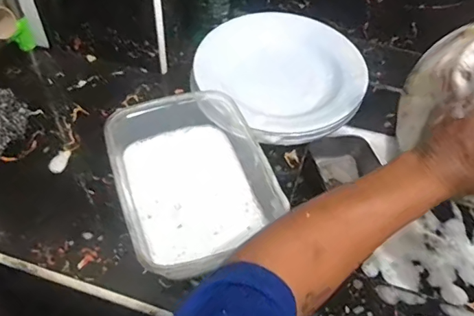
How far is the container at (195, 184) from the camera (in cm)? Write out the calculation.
Opposite edges: (161, 97), (215, 269)
True span ≈ 22.5 cm
Apparent span = √((215 - 161)² + (269 - 97)²) = 180 px
Focal length ≈ 460 px
Depth = focal length · true span / apparent span = 460 · 22.5 / 180 = 57.5 cm
